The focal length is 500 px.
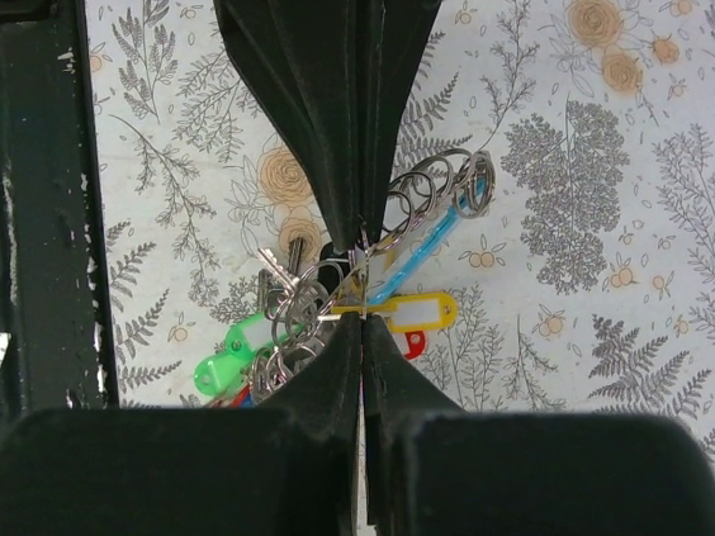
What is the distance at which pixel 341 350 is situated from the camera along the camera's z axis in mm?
110

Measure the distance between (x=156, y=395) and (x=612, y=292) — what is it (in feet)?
0.954

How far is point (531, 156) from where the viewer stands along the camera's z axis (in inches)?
12.69

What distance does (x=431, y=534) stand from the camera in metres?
0.030

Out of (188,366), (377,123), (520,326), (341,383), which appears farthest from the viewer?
(520,326)

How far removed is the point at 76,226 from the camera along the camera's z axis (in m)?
0.291

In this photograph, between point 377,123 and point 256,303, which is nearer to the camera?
point 377,123

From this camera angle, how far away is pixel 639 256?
0.324 m

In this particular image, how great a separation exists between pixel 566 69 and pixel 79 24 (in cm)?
31.3

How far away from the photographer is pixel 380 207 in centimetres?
14.6

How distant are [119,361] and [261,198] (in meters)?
0.126

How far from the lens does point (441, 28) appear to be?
324 mm

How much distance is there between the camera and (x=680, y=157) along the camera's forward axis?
333mm

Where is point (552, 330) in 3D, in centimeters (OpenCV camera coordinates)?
(12.4, 4.0, 31.4)

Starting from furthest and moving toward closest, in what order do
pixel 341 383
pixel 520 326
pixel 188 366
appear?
pixel 520 326 → pixel 188 366 → pixel 341 383

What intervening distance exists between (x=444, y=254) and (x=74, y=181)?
22.7 cm

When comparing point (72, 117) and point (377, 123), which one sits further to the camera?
point (72, 117)

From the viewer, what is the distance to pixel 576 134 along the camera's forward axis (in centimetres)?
32.7

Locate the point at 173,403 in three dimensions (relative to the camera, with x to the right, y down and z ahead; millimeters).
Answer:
(-107, 79, 289)

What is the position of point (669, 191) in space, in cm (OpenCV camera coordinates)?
(21.2, -5.2, 33.0)

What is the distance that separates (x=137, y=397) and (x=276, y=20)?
0.248m

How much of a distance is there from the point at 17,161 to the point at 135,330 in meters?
0.121

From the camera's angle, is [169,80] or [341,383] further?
[169,80]
